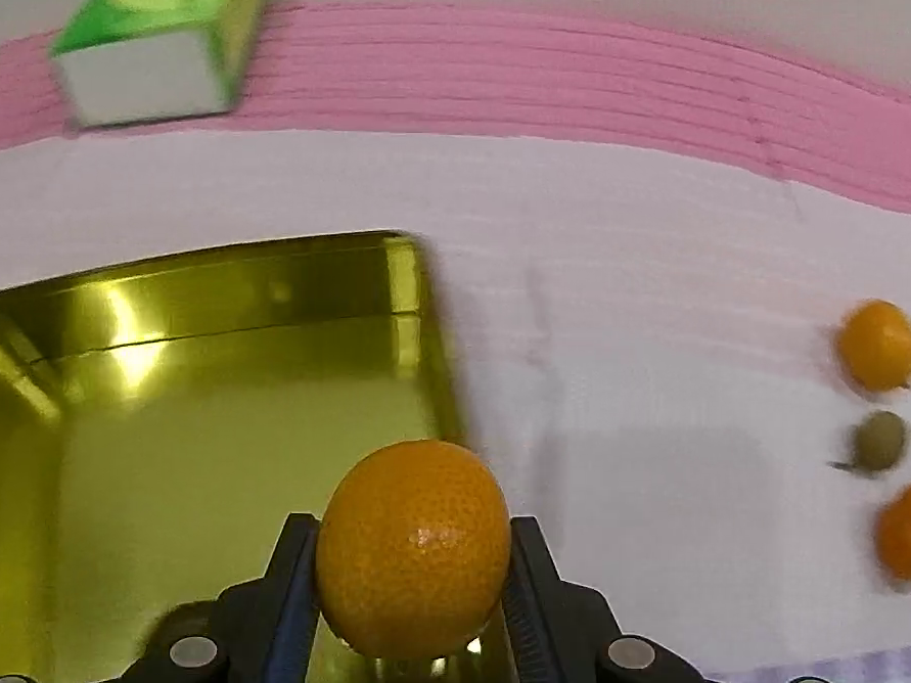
i wonder if the orange at pixel (414,528) is wider than 7cm
no
How far is the orange at pixel (414,528) from where the picture was taken?
About 9.9cm from the camera.
